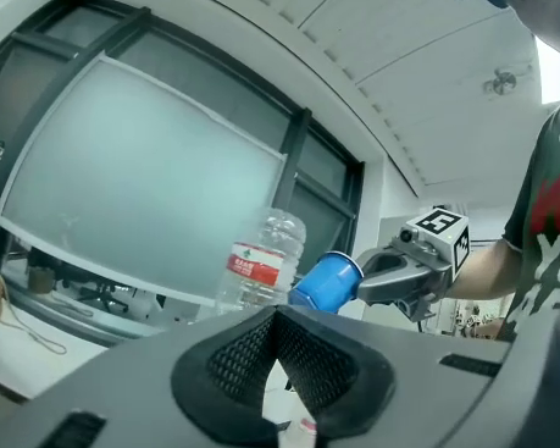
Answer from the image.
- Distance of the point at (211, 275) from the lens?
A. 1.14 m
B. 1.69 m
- A
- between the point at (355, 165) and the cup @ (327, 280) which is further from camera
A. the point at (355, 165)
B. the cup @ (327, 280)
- A
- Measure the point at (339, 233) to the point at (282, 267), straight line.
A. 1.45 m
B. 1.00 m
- A
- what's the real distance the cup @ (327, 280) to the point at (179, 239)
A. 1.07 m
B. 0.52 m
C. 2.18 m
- A
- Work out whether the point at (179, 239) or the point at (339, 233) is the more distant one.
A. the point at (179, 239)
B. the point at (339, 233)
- B
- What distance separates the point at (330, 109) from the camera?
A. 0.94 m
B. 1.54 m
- B
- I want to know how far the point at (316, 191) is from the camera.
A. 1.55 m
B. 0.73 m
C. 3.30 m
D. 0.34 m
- A
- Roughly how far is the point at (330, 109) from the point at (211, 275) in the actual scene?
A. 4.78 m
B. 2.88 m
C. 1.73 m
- C
